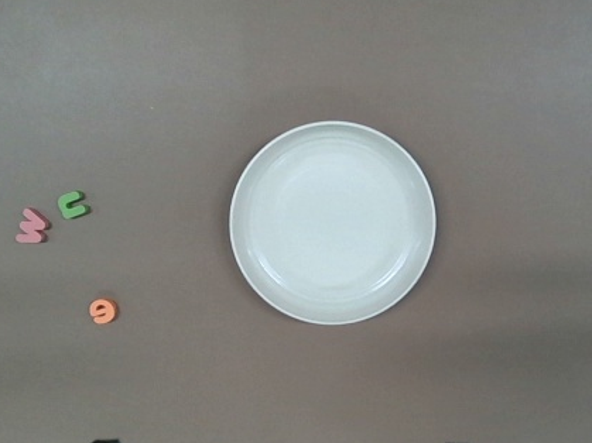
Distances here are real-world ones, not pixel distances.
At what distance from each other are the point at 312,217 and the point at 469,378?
24.1cm

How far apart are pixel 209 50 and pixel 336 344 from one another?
320 mm

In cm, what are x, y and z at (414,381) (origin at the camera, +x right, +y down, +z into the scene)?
(12.7, 17.2, 56.9)

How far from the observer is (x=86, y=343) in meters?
0.58

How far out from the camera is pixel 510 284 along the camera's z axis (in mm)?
550

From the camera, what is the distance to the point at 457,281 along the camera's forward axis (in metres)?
0.55

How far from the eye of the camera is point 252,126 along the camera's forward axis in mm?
542

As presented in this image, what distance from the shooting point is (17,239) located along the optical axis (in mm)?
564

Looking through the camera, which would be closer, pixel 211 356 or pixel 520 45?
pixel 520 45

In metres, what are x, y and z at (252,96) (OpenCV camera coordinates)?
(-0.041, -0.119, 0.538)

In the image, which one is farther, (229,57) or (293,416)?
(293,416)

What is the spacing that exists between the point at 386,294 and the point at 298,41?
0.26 m

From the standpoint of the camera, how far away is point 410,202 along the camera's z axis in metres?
0.53

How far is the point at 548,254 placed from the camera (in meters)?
0.54

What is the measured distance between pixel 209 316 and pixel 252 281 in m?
0.07

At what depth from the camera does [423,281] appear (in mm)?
554

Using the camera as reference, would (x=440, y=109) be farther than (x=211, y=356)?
No

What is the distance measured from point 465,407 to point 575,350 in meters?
0.13

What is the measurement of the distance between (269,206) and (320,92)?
0.396 ft

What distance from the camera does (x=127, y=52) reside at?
53.8 cm

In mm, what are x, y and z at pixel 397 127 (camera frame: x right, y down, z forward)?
(100, -91, 535)
